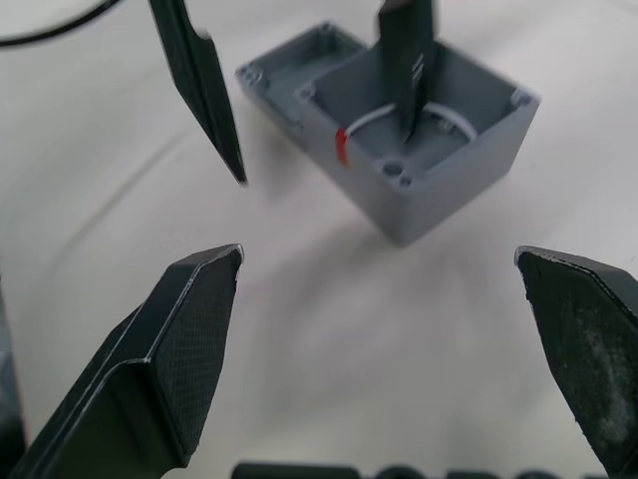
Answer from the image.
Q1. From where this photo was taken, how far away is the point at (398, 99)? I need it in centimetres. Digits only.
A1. 17.4

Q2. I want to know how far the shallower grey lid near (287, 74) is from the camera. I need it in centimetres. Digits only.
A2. 23.6

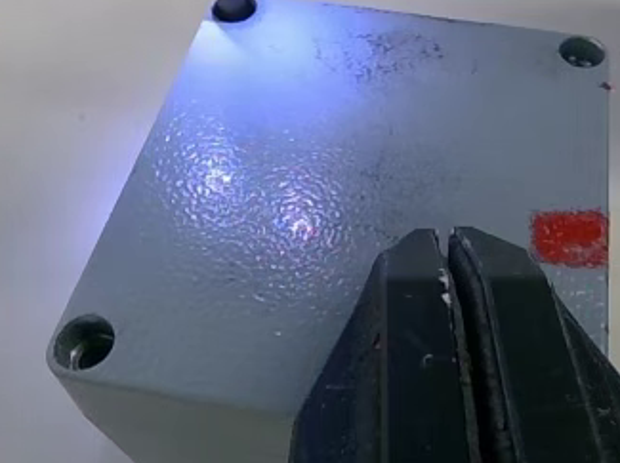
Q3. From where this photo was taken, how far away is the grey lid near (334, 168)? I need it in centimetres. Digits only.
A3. 11.9

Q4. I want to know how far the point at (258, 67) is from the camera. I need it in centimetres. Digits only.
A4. 13.2

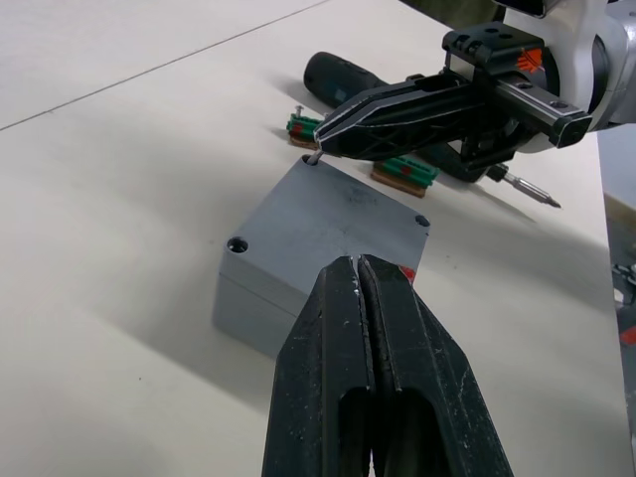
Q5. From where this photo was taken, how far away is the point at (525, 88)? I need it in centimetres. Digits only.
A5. 16.5

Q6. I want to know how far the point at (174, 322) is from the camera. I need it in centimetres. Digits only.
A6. 17.6

